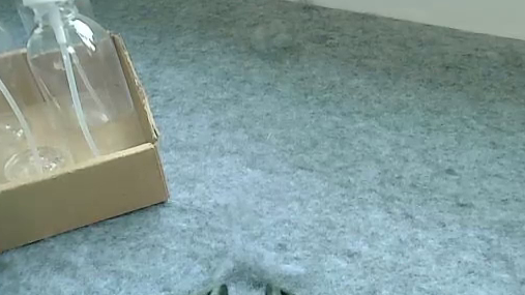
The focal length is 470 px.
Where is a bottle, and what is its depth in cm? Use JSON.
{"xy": [71, 54], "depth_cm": 21.8}
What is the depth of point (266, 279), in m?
0.227
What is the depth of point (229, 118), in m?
0.324
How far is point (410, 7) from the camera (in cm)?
40.6
